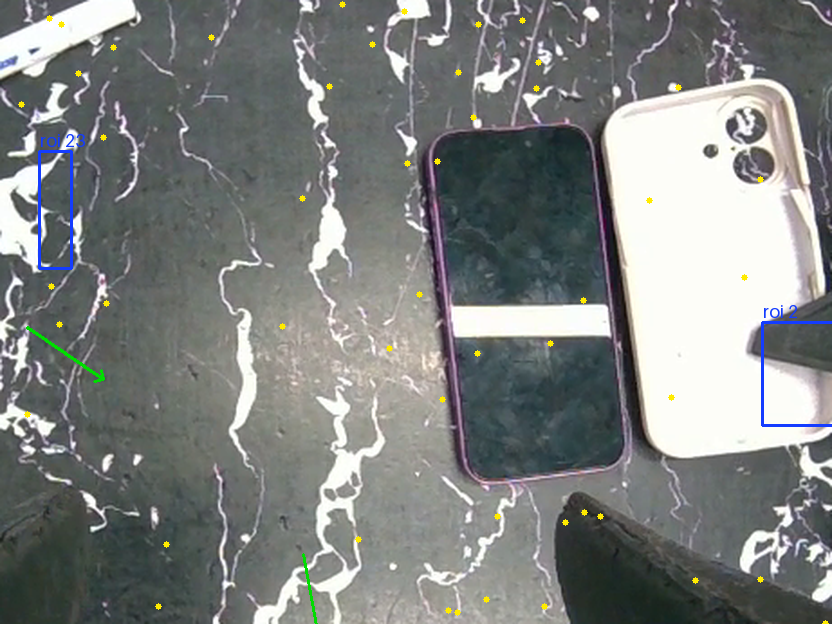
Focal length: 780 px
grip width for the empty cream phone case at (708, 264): 8.6 cm.
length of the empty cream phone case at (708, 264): 15.9 cm.
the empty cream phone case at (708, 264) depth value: 33.7 cm.
